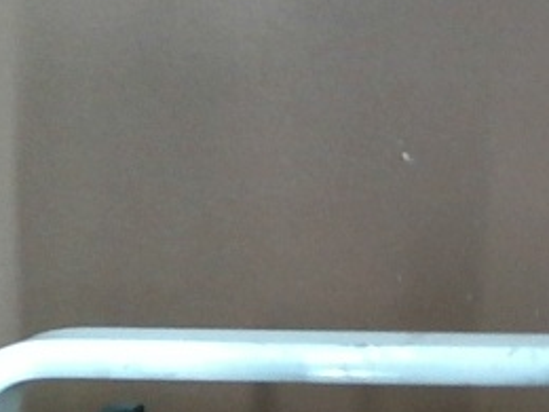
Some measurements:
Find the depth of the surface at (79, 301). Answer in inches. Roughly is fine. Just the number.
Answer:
13
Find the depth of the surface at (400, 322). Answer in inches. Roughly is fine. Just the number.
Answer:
12
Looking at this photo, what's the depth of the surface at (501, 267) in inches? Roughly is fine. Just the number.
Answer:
11
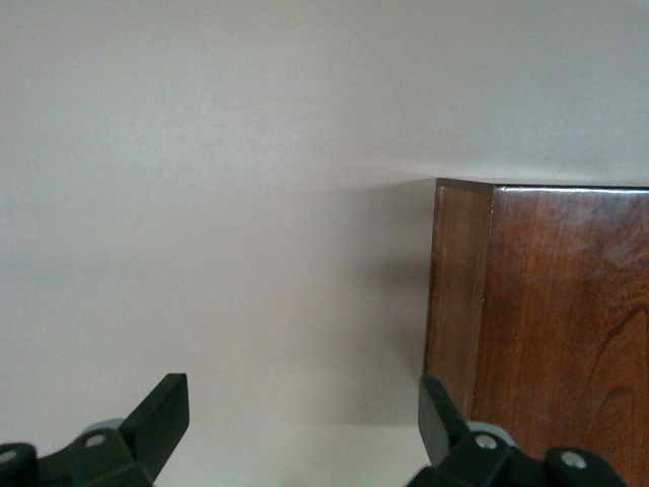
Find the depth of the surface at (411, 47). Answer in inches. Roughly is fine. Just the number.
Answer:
21
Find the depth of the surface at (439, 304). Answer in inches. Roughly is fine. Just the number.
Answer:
21
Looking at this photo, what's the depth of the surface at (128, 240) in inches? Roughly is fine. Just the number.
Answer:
24
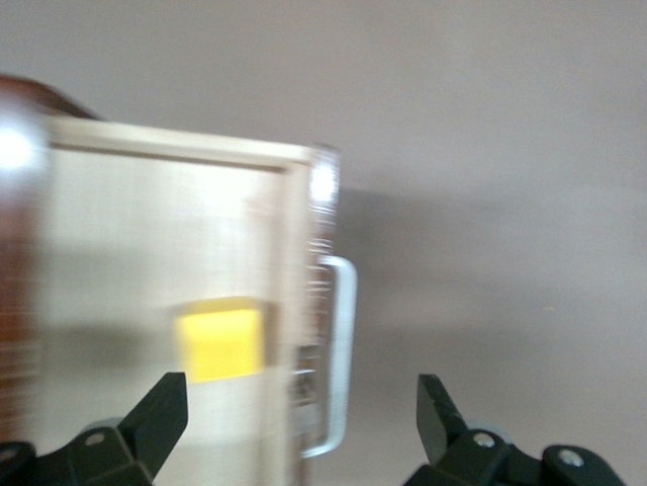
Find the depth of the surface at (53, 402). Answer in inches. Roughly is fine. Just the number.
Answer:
9
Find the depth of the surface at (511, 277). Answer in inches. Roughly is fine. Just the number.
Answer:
20
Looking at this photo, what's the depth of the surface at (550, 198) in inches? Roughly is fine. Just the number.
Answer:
20
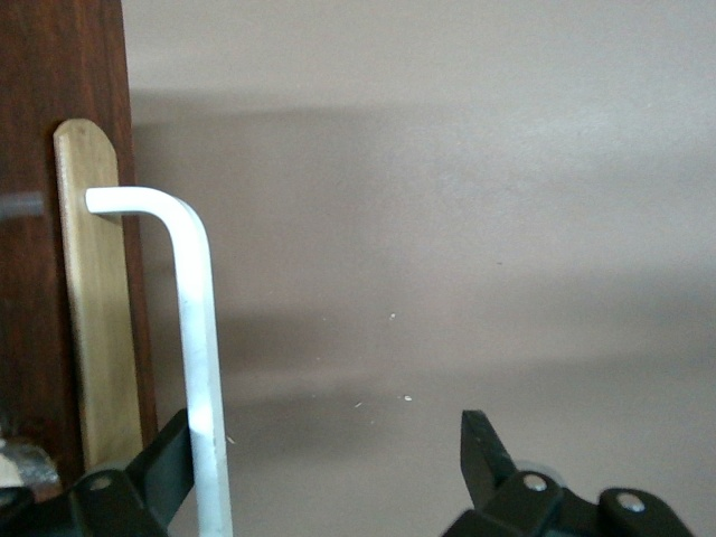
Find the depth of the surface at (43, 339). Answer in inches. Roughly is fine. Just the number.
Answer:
5
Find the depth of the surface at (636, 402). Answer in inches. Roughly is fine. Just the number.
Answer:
11
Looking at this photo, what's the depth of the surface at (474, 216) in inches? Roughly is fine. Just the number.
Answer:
11
